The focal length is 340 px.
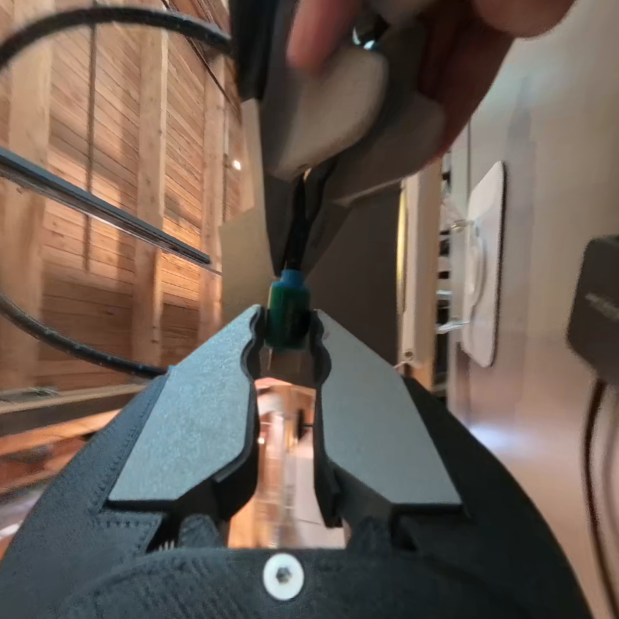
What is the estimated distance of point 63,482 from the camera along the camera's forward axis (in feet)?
0.197

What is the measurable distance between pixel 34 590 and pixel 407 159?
144mm

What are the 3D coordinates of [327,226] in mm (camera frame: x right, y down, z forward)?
(7, -35, 153)

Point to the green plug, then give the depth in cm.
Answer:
[288,310], 13.4 cm

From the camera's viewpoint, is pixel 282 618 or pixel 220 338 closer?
pixel 282 618

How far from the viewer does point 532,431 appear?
0.276 meters

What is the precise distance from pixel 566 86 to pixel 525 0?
0.205m

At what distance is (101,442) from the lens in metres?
0.069

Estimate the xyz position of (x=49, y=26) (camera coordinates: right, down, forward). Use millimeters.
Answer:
(-134, -143, 179)

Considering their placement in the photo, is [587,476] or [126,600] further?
[587,476]

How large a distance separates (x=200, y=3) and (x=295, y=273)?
585.4 centimetres

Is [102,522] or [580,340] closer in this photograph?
[102,522]

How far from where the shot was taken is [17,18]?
2.471 m

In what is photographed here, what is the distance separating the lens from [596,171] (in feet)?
0.699

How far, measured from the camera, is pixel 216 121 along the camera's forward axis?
4.957m

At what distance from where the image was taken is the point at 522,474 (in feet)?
0.952

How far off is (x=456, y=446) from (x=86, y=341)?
11.306 feet

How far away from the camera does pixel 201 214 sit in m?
4.823
